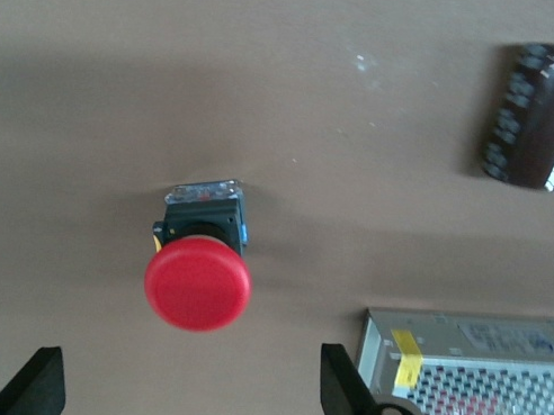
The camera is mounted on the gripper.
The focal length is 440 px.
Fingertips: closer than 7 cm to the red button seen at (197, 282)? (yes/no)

Yes.

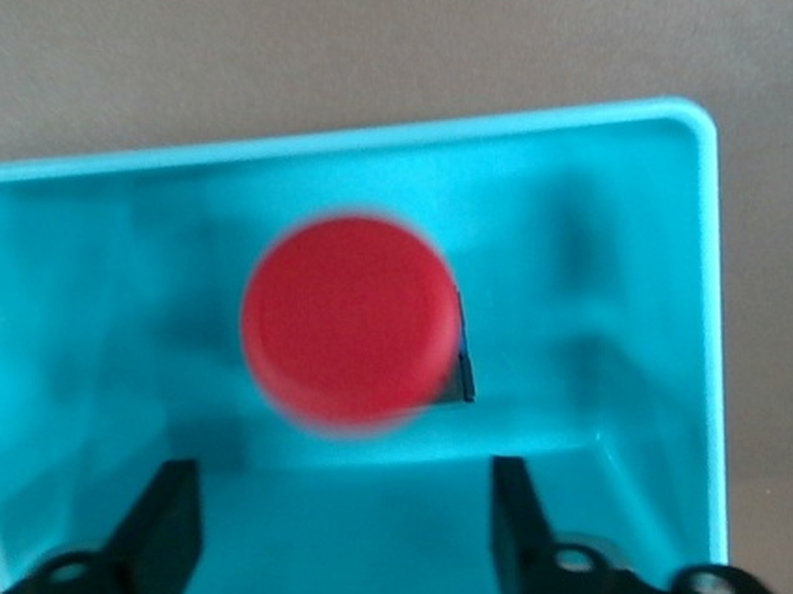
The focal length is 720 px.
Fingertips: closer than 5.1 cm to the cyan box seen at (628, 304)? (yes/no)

No.

